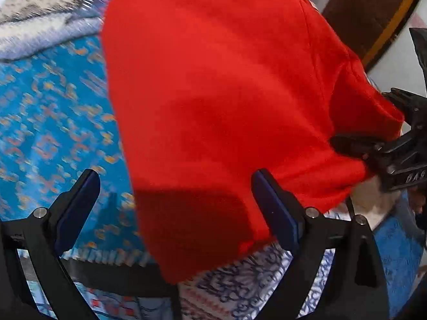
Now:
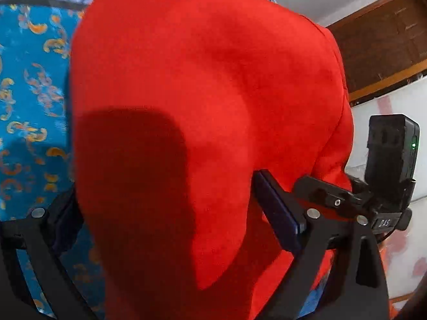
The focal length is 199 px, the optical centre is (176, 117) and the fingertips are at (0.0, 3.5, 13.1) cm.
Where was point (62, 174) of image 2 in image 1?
[115, 131]
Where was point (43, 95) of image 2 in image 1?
[95, 87]
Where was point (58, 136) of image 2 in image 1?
[109, 108]
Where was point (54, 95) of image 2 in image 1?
[102, 85]
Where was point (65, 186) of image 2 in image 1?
[117, 139]
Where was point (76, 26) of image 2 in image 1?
[101, 43]
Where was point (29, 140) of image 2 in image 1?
[90, 116]
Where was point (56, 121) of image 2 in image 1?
[107, 100]
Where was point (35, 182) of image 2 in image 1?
[97, 142]
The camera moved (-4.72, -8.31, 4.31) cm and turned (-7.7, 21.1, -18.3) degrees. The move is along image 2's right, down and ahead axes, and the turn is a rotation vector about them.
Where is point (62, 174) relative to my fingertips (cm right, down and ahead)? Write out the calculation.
Same point in image 1: (115, 131)
Lens distortion: too large to triangulate
Estimated depth ≈ 12.3 cm
Right of the camera ≈ -8.3 cm
Down from the camera ≈ 4.2 cm
Offset = (right, down, depth) − fingertips = (-8.3, 4.2, 12.3) − (0.0, 3.5, 13.1) = (-8.3, 0.7, -0.8) cm
Would the fingertips close on that exact spot? no
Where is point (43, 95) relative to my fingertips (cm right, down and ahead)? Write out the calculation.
Same point in image 1: (95, 87)
Lens distortion: large, but it mostly cancels out here
Corrected for the turn = (95, 87) rotated by (7.7, -21.1, 18.3) degrees = (8, 1)
Parallax in y = 1 − 95 = -94 px
Pixels from centre = 1 − 117 = -116 px
Depth = (focal length × move down − pixels from centre × move ahead) ÷ parallax = (199 × (-8.31) − (-116) × 4.31) ÷ (-94) = (-1653.69 − (-499.96)) ÷ (-94) = -1153.73 ÷ (-94) = 12.3 cm
Right of the camera ≈ -9.9 cm
Down from the camera ≈ -1.7 cm
Offset = (right, down, depth) − fingertips = (-9.9, -1.7, 12.3) − (0.0, 3.5, 13.1) = (-9.9, -5.2, -0.8) cm
Would the fingertips close on that exact spot? no
